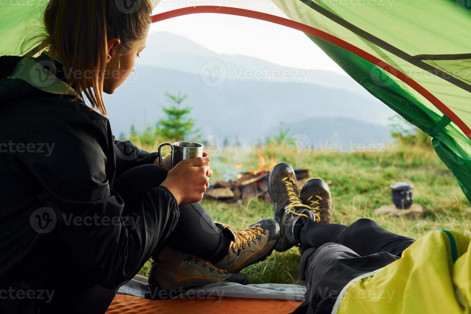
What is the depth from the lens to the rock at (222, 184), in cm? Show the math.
Edges: (210, 185), (231, 185)
Physical size parallel to the image plane ≈ 15.9 cm
Size in pixels = 231 − 210 = 21 px
Focal length ≈ 380 px
Depth = focal length × physical size / size in pixels = 380 × 15.9 / 21 = 287.7 cm
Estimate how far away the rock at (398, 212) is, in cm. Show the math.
Edges: (374, 213), (423, 210)
Physical size parallel to the image plane ≈ 34.1 cm
Size in pixels = √((423 − 374)² + (213 − 210)²) = 49 px
Depth = focal length × physical size / size in pixels = 380 × 34.1 / 49 = 264.4 cm
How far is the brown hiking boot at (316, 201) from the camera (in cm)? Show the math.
Edges: (319, 178), (319, 222)
Physical size parallel to the image plane ≈ 22.8 cm
Size in pixels = 222 − 178 = 44 px
Depth = focal length × physical size / size in pixels = 380 × 22.8 / 44 = 196.9 cm
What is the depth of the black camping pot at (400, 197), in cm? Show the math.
Edges: (402, 181), (402, 209)
Physical size parallel to the image plane ≈ 19.2 cm
Size in pixels = 209 − 181 = 28 px
Depth = focal length × physical size / size in pixels = 380 × 19.2 / 28 = 260.6 cm
